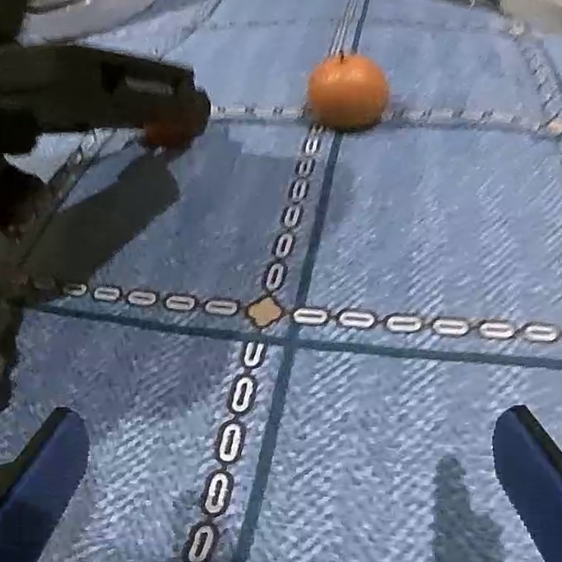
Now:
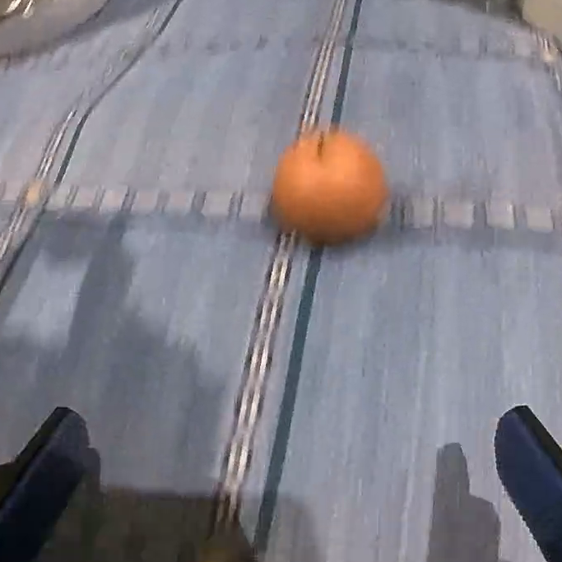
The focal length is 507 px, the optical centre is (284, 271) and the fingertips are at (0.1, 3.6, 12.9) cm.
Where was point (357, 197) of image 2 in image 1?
[368, 91]
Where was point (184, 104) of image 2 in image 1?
[234, 60]
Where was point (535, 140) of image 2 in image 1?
[501, 76]
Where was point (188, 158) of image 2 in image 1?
[239, 91]
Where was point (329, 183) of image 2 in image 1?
[348, 80]
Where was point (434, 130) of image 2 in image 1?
[424, 70]
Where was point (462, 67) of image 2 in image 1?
[448, 36]
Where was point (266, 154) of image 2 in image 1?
[299, 86]
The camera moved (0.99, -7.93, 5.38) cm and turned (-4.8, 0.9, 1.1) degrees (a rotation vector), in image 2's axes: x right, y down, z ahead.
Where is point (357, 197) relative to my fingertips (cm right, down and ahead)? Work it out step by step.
Same point in image 1: (368, 91)
Lens distortion: too large to triangulate
Depth by eye ≈ 16.3 cm
Right of the camera = (x - centre x) × depth / focal length = (357 - 284) × 16.3 / 507 = 2.3 cm
Down from the camera = (y - centre y) × depth / focal length = (197 - 271) × 16.3 / 507 = -2.4 cm
Offset = (right, down, depth) - fingertips = (2.3, -2.4, 16.3) - (0.1, 3.6, 12.9) = (2.2, -6.0, 3.4) cm
Between the fingers? no
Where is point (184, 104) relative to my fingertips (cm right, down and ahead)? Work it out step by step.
Same point in image 1: (234, 60)
Lens distortion: too large to triangulate
Depth by eye ≈ 23.8 cm
Right of the camera ≈ -4.9 cm
Down from the camera ≈ -8.2 cm
Offset = (right, down, depth) - fingertips = (-4.9, -8.2, 23.8) - (0.1, 3.6, 12.9) = (-5.0, -11.8, 10.9) cm
Between the fingers? no
